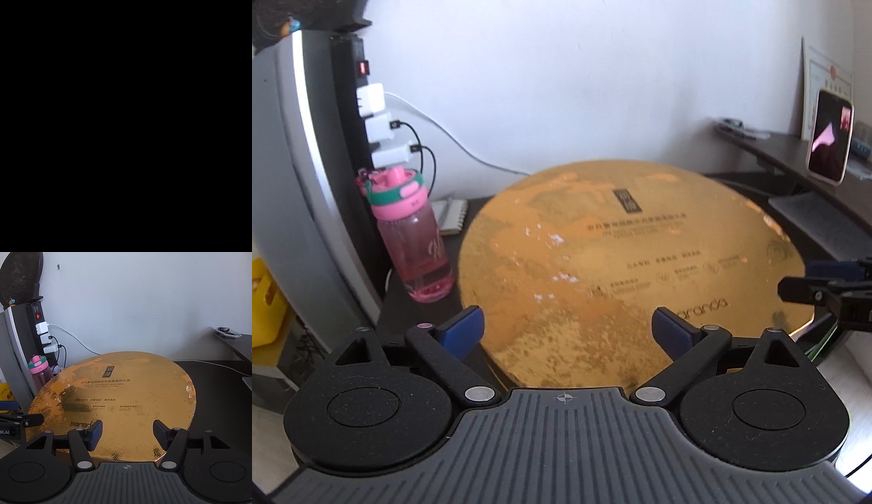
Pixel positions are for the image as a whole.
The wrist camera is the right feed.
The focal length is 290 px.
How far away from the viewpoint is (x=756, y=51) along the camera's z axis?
493mm

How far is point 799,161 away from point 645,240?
1.480 feet

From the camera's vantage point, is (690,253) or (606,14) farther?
(606,14)

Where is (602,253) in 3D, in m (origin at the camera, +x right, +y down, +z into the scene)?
(0.031, 0.010, 0.257)

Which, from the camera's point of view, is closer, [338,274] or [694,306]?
[694,306]

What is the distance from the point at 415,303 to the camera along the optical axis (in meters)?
0.342

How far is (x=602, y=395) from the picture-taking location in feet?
0.199

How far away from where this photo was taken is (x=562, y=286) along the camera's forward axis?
0.226m

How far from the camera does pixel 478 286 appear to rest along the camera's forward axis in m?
0.224

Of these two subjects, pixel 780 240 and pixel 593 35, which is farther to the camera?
pixel 593 35

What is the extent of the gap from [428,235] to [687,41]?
0.612 meters

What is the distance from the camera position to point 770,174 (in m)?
0.692

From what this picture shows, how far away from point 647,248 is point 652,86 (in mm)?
432

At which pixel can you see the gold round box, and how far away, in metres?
[620,271], 0.239 metres

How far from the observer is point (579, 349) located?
0.183m

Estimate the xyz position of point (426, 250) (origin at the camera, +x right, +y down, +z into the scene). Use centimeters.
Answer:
(-16.6, 1.1, 31.0)

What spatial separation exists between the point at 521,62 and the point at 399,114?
247 mm

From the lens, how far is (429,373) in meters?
0.071
